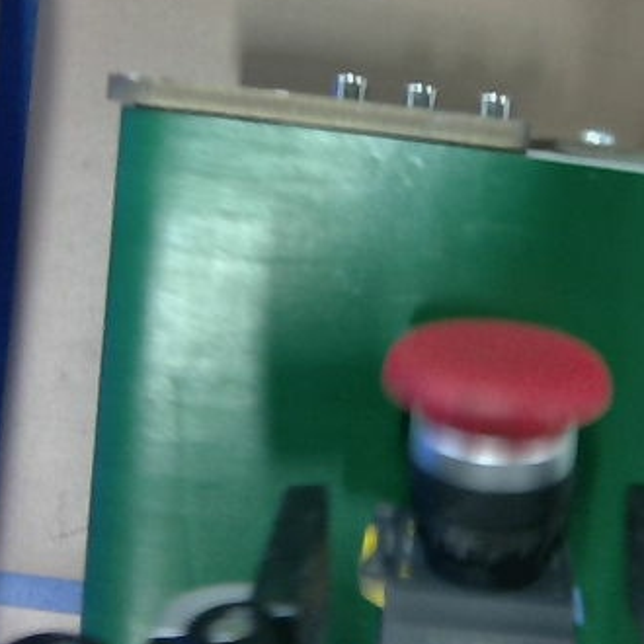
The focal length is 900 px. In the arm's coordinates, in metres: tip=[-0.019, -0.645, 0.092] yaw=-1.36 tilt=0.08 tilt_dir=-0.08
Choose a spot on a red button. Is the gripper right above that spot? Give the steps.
Red button: pixel (473, 375)
Where the gripper would land: (488, 533)
Error right in the image: about -0.003 m
Error up in the image: about 0.030 m
Image right, in the arm's axes = (cos(yaw), sin(yaw)) = (cos(-1.36), sin(-1.36)) = (0.209, -0.978)
Image up, in the arm's axes = (-sin(yaw), cos(yaw)) = (0.978, 0.209)
Move = error right * image right + error up * image up = -0.003 * (0.209, -0.978) + 0.030 * (0.978, 0.209) = (0.029, 0.009) m
Target = tip + move = (-0.019, -0.645) + (0.029, 0.009) = (0.010, -0.636) m
Length of the move = sqrt(0.029^2 + 0.009^2) = 0.030 m
Lined up (within 0.02 m)? 0.030 >= 0.02, so no
